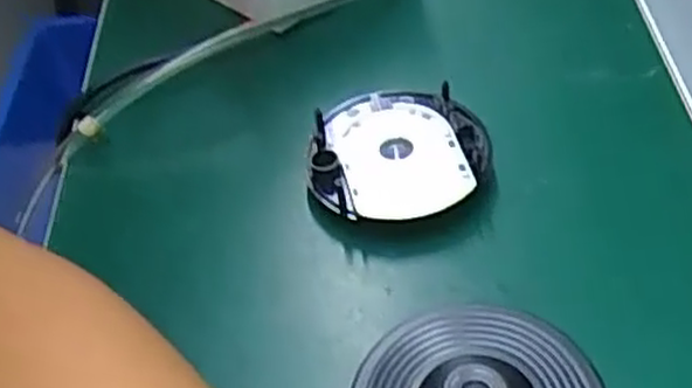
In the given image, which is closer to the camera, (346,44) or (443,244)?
(443,244)

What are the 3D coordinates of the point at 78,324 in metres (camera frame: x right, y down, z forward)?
(-0.105, 0.051, 0.342)

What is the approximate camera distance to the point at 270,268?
44.2cm

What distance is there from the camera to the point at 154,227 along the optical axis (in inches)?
18.62

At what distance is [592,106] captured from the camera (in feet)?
1.654

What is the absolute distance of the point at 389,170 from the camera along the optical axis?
45.1cm

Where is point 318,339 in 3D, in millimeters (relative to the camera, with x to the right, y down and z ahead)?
(-13, 67, 396)

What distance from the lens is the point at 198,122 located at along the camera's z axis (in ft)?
1.676

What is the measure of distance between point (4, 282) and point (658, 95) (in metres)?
0.362

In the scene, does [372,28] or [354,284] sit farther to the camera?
[372,28]

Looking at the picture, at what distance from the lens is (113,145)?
1.647ft

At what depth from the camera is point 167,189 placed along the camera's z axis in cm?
48.7

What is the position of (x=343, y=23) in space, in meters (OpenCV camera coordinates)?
(-0.002, -0.110, 0.560)

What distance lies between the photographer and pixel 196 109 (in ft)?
1.689

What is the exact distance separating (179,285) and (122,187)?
77 mm

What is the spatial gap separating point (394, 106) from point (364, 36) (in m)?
0.109

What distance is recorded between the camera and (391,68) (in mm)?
579

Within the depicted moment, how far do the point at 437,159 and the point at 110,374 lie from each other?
20.1cm

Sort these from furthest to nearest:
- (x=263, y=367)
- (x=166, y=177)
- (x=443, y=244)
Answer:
(x=166, y=177) → (x=443, y=244) → (x=263, y=367)

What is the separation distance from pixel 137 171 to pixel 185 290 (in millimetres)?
86

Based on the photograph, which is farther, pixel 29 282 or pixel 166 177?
pixel 166 177

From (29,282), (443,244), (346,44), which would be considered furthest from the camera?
(346,44)
